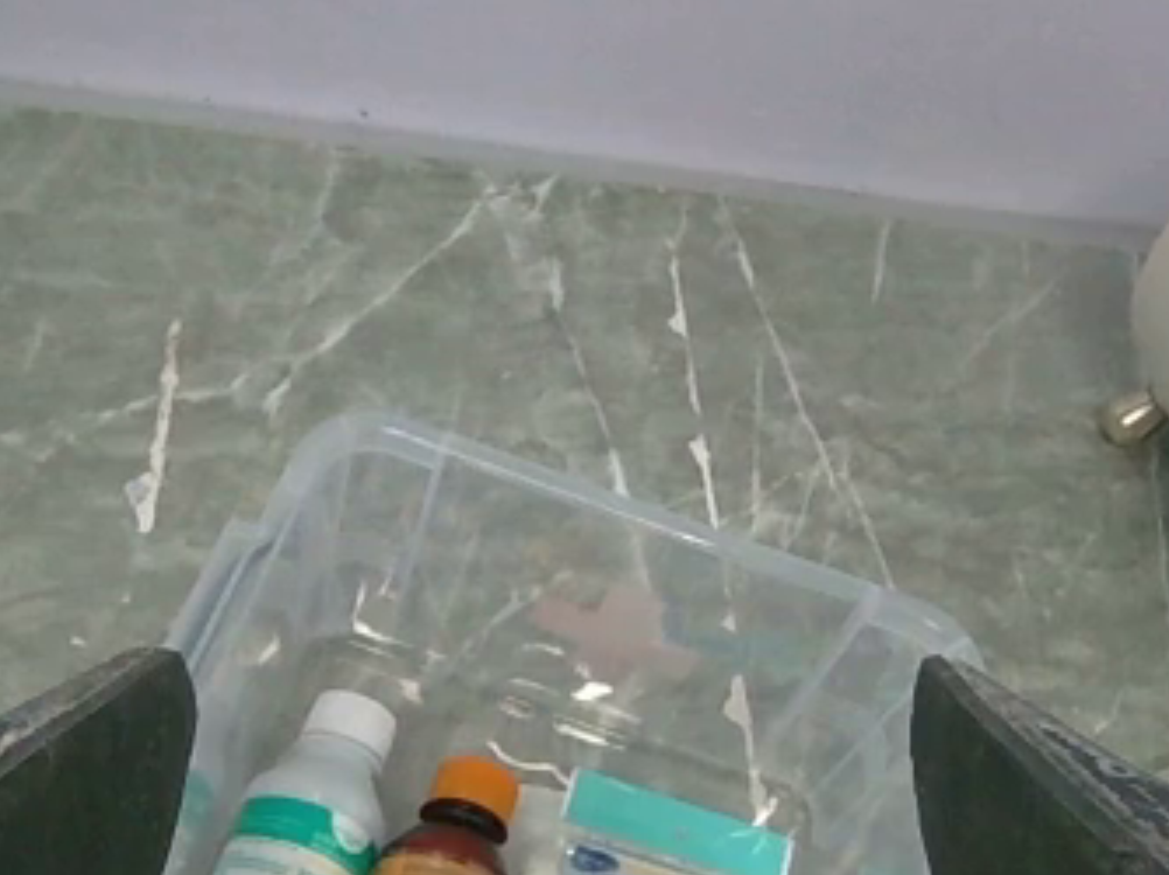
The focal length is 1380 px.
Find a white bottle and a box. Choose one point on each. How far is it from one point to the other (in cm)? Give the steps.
White bottle: pixel (299, 859), depth ≈ 40.4 cm
Box: pixel (554, 624), depth ≈ 46.0 cm
Difference across the image ≈ 9.8 cm
Depth difference = 46.0 − 40.4 = 5.6 cm
Distance = √(difference across the image² + depth difference²) = √(9.8² + 5.6²) = 11.3 cm
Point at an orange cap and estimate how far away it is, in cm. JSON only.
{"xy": [470, 778], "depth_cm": 44.3}
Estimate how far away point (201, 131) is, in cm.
62.6
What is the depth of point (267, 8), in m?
0.61
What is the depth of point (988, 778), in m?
0.12
